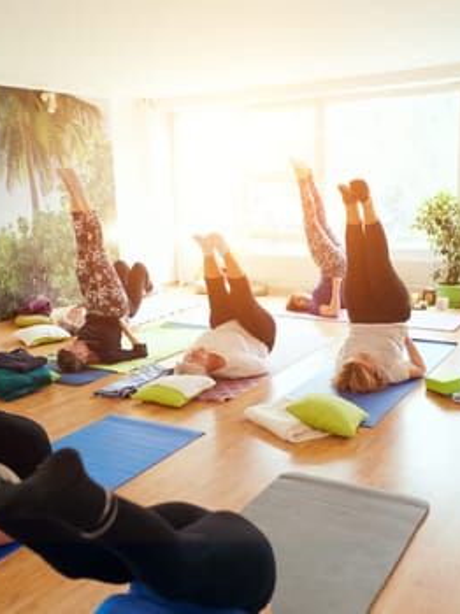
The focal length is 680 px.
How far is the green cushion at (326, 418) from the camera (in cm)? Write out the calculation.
Opposite edges: (290, 402), (356, 433)
Real span ≈ 34.4 cm
Apparent span = √((356 - 290)² + (433 - 402)²) = 73 px
Distance = focal length · real span / apparent span = 680 · 34.4 / 73 = 320.4 cm
